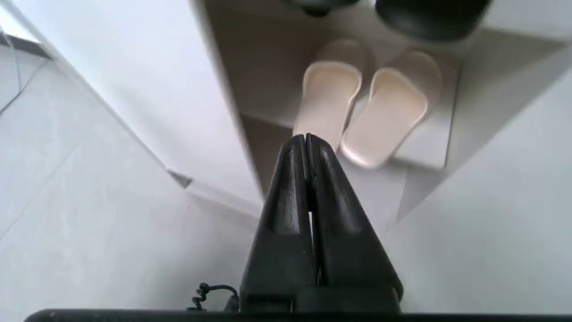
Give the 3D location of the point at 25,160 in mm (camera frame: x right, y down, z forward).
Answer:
(-863, 6, 979)

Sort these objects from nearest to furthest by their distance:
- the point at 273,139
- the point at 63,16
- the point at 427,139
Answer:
the point at 63,16
the point at 427,139
the point at 273,139

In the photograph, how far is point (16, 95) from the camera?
43.54 inches

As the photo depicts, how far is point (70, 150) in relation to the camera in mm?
976

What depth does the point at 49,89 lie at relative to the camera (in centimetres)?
110.0

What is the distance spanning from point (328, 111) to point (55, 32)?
37.4cm

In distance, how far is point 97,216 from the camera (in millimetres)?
870

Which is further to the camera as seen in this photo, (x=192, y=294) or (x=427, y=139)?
(x=192, y=294)

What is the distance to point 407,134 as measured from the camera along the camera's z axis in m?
0.456

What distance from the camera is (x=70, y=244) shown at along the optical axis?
84.6 cm

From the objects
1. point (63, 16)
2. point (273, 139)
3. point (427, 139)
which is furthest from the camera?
point (273, 139)

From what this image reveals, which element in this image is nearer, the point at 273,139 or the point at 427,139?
the point at 427,139

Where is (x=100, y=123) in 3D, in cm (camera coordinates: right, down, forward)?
(-63.1, -12.0, 100.9)

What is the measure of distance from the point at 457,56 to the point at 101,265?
0.983m

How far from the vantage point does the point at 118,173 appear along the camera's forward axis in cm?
92.4

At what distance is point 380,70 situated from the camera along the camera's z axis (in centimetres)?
46.8

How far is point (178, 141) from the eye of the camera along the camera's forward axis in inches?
20.73

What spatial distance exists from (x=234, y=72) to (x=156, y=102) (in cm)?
16.7

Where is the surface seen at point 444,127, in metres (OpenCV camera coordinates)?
(0.250, -0.049, 0.462)

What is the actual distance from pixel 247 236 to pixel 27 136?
2.848ft

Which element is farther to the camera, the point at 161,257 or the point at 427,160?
the point at 161,257

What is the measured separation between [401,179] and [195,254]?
56.5 centimetres

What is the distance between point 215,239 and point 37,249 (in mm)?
526
